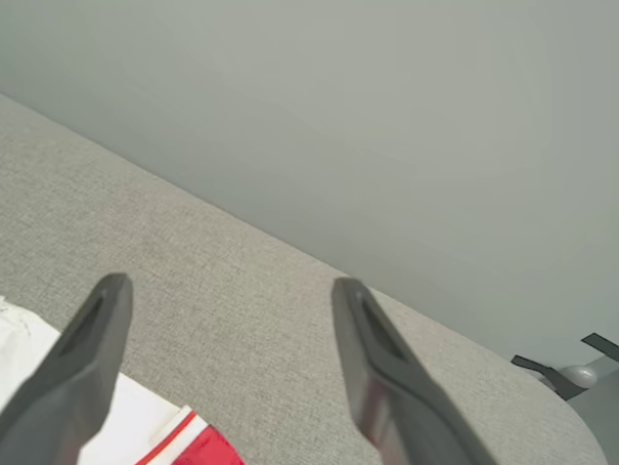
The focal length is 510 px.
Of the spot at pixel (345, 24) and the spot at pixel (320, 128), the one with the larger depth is the spot at pixel (320, 128).
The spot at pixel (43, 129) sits 381 mm from the camera.
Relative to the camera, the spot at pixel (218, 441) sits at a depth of 259 mm.
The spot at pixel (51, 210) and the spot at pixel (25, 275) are 61 mm apart.
